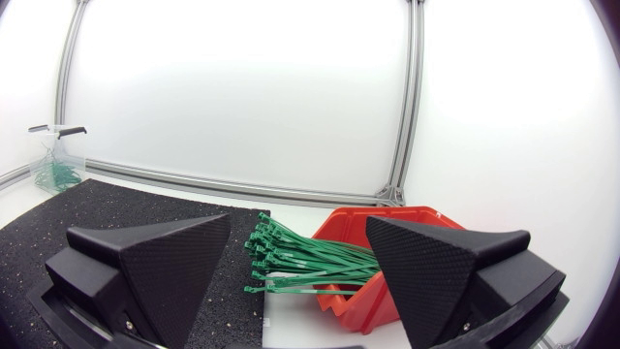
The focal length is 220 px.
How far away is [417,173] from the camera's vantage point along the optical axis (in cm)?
56.3

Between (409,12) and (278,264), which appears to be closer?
(278,264)

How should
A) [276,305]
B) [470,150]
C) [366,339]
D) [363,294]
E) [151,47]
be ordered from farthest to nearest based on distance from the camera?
[151,47]
[470,150]
[276,305]
[366,339]
[363,294]

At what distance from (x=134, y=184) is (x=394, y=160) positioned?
2.664ft

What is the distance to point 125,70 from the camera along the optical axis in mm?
512

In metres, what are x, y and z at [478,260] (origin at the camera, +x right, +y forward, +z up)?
(0.040, 0.034, -0.022)

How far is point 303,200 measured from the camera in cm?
62.0

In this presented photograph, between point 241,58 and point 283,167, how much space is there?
0.335 metres

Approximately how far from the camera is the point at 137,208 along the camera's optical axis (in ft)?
1.280

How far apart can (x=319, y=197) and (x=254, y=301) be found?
1.325 ft

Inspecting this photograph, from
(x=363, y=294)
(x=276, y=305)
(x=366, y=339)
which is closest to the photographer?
(x=363, y=294)

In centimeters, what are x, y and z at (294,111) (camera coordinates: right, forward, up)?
(-1.7, 60.2, 14.3)

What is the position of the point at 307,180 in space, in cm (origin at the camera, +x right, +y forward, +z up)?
(2.0, 65.1, -5.1)

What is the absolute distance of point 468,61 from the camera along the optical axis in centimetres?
35.4

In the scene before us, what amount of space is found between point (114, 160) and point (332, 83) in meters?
0.784

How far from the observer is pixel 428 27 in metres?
0.488

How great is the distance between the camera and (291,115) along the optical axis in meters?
0.603

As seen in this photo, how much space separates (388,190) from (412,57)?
0.417 metres

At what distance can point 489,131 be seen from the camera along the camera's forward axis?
0.310 meters

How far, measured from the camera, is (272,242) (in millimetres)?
250

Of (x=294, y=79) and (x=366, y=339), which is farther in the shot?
(x=294, y=79)

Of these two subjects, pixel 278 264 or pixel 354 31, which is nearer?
pixel 278 264

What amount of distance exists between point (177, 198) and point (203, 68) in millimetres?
366
